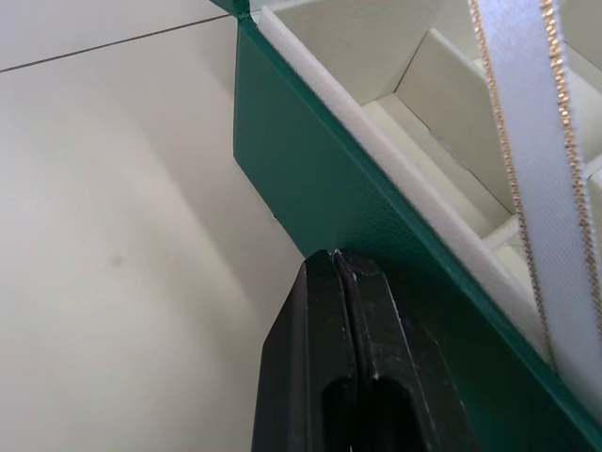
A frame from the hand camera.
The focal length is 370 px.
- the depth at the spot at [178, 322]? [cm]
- The distance from the camera to the spot at [178, 322] is 11.4 centimetres.
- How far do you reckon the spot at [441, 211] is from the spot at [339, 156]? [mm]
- Going straight from the spot at [441, 211] to the spot at [339, 156] covers 25 millimetres.
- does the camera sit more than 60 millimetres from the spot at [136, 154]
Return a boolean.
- true
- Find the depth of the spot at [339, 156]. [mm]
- The spot at [339, 156] appears at a camera distance of 82 millimetres.
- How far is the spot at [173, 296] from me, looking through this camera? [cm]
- Measured from the camera, the spot at [173, 296] is 11.8 centimetres away.
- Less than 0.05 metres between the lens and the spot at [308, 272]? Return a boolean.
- false
